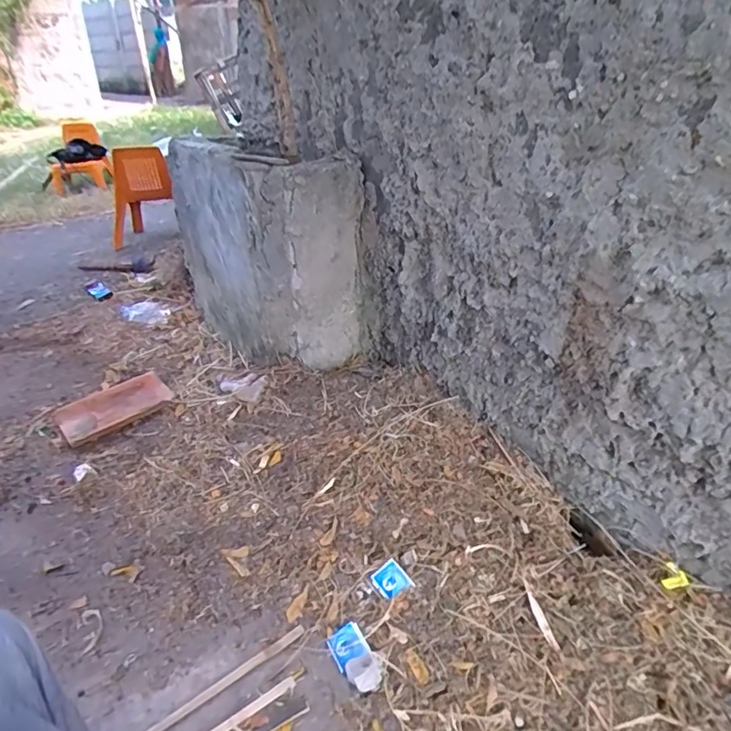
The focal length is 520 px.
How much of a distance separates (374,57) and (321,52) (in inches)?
8.94

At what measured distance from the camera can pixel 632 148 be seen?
0.79 m

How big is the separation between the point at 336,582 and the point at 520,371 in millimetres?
569

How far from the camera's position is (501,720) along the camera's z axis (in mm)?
767

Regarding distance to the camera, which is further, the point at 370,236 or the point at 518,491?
the point at 370,236

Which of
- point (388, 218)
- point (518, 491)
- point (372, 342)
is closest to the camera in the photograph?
point (518, 491)

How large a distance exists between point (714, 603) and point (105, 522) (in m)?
1.21

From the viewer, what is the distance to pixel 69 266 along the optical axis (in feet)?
7.57

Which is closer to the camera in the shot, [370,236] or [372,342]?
[370,236]

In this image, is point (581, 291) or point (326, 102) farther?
point (326, 102)

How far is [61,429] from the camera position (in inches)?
55.87

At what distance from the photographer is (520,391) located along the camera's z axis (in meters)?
1.13

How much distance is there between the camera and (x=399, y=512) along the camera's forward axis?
3.604 feet

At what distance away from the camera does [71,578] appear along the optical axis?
104.3 cm

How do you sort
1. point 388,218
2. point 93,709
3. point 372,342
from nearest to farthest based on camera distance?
point 93,709
point 388,218
point 372,342

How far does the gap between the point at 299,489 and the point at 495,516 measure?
1.409ft

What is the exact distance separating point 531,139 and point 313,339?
0.75m

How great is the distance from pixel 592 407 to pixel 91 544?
1.07 meters

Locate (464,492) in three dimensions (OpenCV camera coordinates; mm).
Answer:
(215, 274, 1124)

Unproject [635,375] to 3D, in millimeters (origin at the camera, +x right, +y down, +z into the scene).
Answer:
(467, 17, 898)

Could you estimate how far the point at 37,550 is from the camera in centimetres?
110.4

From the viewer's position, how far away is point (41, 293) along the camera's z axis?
2023 mm

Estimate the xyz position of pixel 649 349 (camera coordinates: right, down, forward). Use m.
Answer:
(0.474, -0.027, 0.869)
